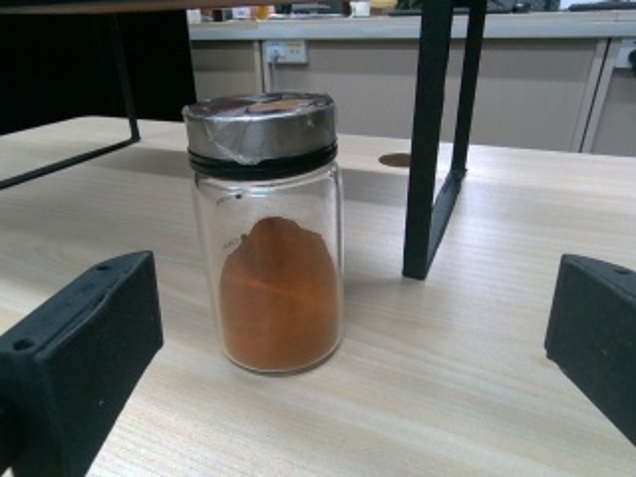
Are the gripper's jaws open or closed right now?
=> The gripper is open.
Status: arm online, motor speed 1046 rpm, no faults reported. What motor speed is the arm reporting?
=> 1046 rpm
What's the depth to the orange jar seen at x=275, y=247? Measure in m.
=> 0.182 meters.
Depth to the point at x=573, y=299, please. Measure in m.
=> 0.087 meters.
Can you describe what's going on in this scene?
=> A glass jar with a metal lid, partly filled with orange-brown powder, stands on a light wood-grain tabletop between two dark gripper fingers. A black metal frame stands on the table around and behind it. In the background there are grey panels, a wall socket and another cluttered surface.
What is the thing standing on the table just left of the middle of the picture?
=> A glass shaker jar of orange-brown powder
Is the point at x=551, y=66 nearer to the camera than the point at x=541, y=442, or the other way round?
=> The point at x=541, y=442.
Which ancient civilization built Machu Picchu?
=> The Inca
